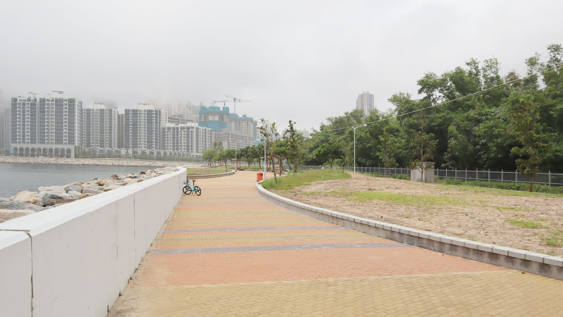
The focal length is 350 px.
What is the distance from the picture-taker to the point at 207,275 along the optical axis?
5.45 m

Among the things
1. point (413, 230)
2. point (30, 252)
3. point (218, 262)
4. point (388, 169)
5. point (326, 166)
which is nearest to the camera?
point (30, 252)

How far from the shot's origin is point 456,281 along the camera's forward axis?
5305 mm

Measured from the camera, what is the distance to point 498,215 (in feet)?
33.1

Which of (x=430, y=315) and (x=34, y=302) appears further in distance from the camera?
(x=430, y=315)

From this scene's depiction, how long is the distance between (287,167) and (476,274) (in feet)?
223

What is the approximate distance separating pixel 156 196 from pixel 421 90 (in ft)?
141

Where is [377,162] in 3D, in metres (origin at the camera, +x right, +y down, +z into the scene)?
(14.43, 0.66, 53.47)

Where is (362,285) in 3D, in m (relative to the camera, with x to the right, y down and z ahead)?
(1.17, 1.82, 5.10)

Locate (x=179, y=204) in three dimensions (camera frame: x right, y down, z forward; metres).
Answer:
(-4.33, 1.96, 15.09)

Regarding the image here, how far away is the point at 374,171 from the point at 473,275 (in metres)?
44.2

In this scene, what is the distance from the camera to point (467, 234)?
771cm

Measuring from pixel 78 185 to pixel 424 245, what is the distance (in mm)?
15600

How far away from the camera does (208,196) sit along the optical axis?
18344mm

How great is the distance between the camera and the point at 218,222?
1049 centimetres

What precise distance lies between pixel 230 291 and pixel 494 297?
349 centimetres

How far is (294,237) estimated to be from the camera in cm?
831

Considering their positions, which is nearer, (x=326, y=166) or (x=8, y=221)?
(x=8, y=221)

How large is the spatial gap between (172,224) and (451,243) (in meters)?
7.23

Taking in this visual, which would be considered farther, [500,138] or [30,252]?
[500,138]

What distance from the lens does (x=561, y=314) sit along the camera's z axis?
4.15m

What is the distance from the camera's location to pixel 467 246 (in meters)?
6.62

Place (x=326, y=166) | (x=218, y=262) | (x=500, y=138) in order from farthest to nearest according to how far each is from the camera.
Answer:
(x=326, y=166) > (x=500, y=138) > (x=218, y=262)
